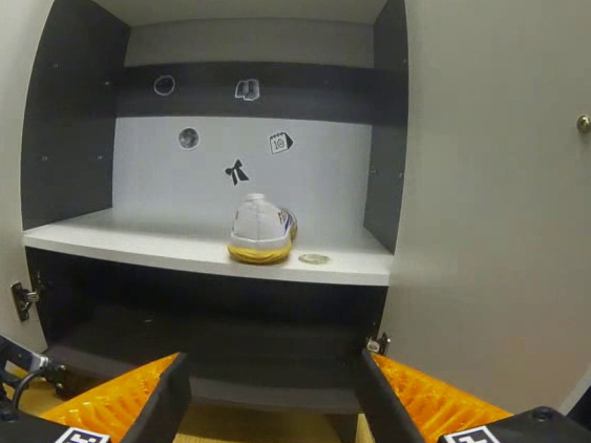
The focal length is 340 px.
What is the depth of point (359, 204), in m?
0.596
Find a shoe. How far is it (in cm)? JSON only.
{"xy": [266, 223], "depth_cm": 33.5}
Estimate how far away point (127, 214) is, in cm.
57.3
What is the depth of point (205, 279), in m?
0.589
